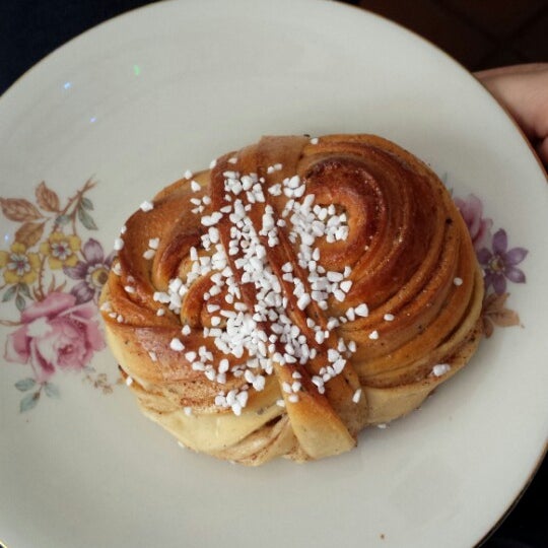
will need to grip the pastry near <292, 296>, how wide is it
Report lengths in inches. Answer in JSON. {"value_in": 4.3}
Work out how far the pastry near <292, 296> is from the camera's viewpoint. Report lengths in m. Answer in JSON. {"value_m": 0.359}
